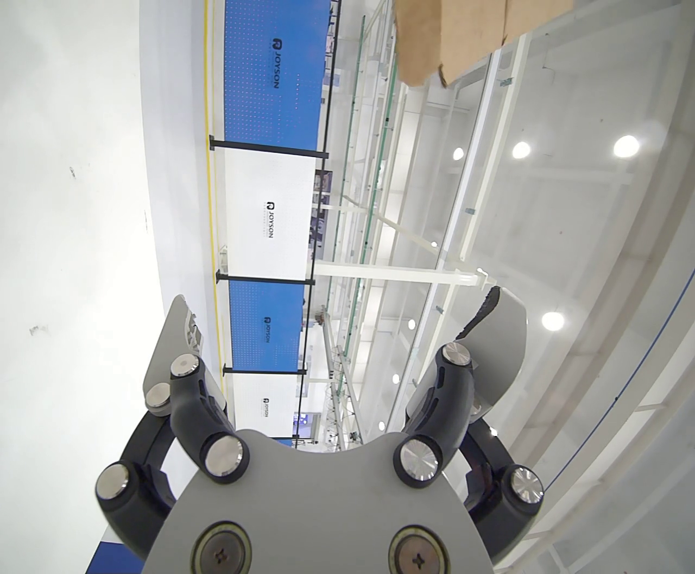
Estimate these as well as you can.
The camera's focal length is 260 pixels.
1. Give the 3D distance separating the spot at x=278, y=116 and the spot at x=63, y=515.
About 3.0 metres
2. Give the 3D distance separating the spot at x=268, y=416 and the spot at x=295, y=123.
About 4.1 metres
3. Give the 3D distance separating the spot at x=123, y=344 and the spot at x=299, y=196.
About 2.7 metres
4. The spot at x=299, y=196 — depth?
About 2.9 metres
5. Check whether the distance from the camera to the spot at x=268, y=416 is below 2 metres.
No
